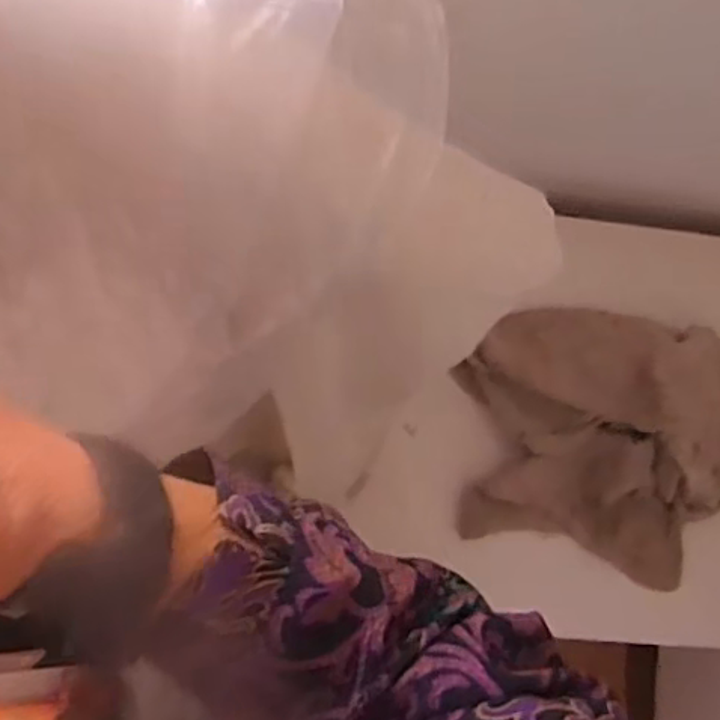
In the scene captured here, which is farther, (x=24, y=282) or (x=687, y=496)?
(x=687, y=496)

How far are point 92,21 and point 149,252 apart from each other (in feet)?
0.25

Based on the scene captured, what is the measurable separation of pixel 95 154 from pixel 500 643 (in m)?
0.22

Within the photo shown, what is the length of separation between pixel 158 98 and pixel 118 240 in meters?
0.05

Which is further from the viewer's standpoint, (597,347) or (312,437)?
(597,347)

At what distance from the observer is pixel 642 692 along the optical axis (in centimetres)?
112.1

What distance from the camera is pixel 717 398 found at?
0.72m

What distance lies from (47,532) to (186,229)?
0.12 metres

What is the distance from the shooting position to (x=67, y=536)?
22.7 cm

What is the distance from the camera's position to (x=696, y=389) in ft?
2.34

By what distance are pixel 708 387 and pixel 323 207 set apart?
1.733 feet

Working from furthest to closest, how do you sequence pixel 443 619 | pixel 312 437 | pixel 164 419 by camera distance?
pixel 312 437 > pixel 164 419 > pixel 443 619

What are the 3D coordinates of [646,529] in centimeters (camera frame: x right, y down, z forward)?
(26.3, 15.4, 74.9)

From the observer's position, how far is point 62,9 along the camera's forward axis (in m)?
0.25

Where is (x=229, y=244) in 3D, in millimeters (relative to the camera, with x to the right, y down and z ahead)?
(-44, -40, 302)

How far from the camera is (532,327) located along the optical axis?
769mm

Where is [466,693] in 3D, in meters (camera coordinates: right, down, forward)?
(0.035, 0.109, 0.273)

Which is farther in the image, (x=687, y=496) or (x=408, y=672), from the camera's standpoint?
(x=687, y=496)

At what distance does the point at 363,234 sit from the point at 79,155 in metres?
0.10

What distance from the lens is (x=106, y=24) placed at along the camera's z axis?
25.7cm

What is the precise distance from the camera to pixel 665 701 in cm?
106.8

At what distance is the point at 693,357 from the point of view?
71.4 centimetres

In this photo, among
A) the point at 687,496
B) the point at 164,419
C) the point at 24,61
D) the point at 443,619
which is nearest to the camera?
the point at 24,61
